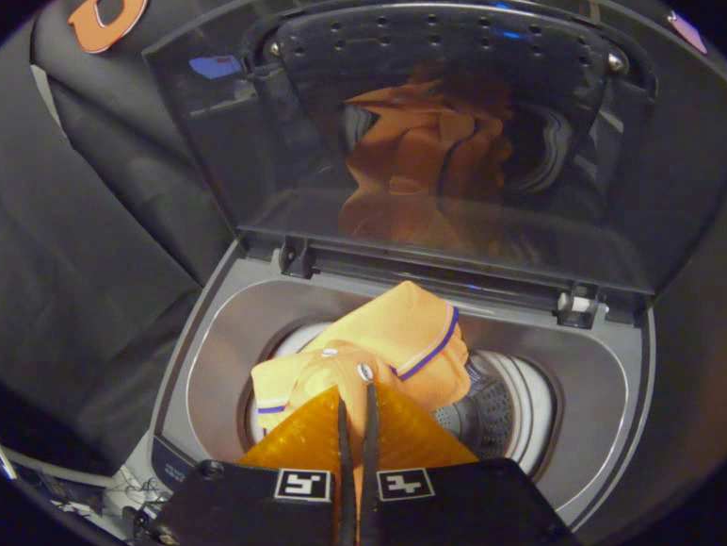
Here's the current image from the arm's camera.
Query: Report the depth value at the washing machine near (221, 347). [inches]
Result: 9.6 inches
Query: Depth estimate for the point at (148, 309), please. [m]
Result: 0.876 meters
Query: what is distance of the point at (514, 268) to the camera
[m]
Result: 0.205 meters
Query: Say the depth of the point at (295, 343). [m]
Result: 0.290 meters
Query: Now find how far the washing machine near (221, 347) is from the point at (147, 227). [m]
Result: 0.807 meters
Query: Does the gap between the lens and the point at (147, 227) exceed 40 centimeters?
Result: yes
